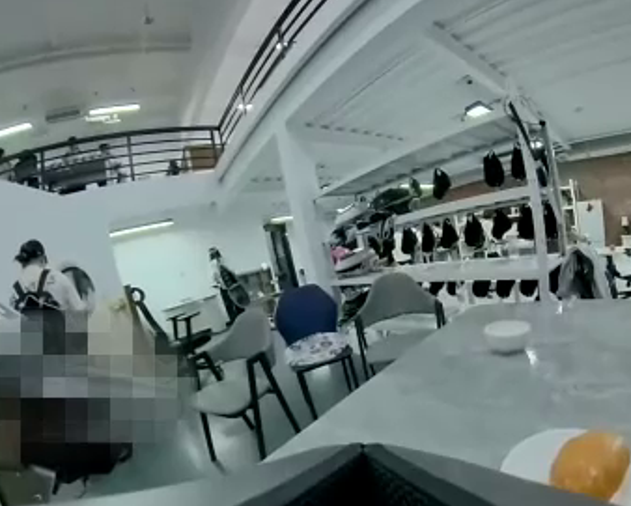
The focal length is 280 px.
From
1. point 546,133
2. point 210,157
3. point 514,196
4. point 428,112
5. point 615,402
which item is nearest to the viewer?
point 615,402

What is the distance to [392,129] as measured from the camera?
389.7 centimetres

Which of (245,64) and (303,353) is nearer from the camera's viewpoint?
(303,353)

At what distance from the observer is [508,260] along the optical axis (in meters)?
1.615

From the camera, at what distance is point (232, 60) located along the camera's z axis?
364.4 cm

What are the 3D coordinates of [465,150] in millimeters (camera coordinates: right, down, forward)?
(1076, -803, 1891)

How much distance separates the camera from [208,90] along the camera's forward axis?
4140 millimetres

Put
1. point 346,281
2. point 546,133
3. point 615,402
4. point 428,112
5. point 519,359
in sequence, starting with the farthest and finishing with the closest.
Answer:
point 428,112, point 346,281, point 546,133, point 519,359, point 615,402

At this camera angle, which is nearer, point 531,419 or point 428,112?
point 531,419

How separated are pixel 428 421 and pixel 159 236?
5.590 metres

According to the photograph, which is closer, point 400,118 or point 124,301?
point 124,301

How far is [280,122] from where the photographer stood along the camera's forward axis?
9.355 ft

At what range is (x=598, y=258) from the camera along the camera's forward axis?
1023mm

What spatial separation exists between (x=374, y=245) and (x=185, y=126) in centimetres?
417.2

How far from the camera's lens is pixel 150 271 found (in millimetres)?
4840

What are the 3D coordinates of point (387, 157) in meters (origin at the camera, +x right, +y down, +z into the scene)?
(0.490, -0.689, 1.952)

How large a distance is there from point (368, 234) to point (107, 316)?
256.9 cm

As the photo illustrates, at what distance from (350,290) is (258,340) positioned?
1.568 metres

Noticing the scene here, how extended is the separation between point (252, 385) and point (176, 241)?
181.81 inches

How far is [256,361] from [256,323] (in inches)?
12.57

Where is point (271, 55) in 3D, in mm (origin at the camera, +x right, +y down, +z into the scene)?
(-593, -2417, 3238)

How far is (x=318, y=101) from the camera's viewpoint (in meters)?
2.550

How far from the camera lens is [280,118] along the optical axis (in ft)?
9.316
